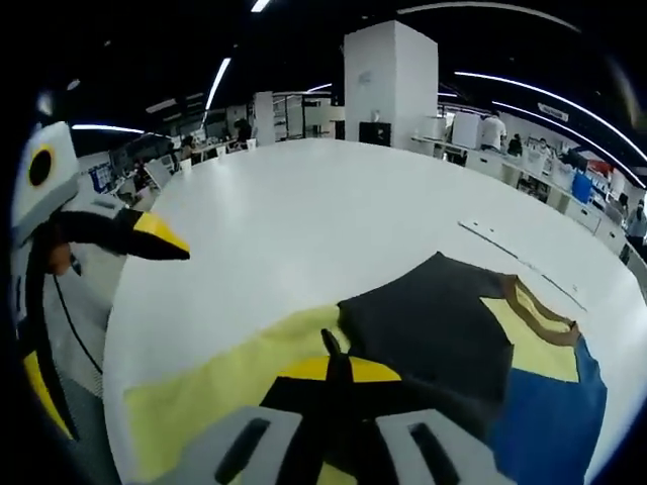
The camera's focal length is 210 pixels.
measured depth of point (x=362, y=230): 12.0 inches
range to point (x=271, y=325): 6.9 inches
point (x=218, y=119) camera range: 179.5 inches
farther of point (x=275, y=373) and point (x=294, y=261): point (x=294, y=261)
